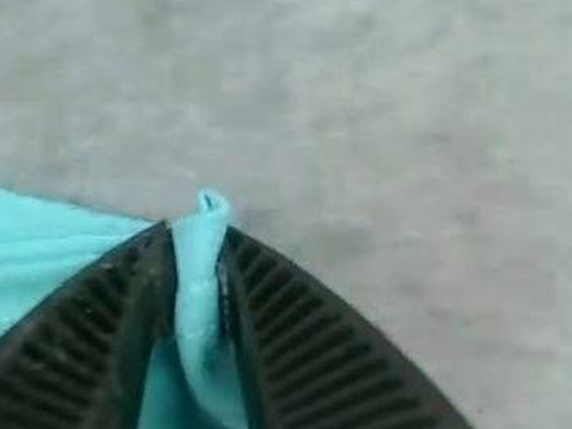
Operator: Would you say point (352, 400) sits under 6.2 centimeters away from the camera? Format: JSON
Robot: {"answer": false}
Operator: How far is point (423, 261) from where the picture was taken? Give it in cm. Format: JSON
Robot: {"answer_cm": 18.3}
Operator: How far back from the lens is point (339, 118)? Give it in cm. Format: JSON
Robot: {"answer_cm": 16.1}
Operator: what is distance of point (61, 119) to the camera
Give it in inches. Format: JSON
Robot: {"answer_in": 5.6}
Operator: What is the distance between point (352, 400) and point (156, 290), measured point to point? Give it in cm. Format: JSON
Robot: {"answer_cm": 4.2}
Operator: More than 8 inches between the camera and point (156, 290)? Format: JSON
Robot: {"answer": false}
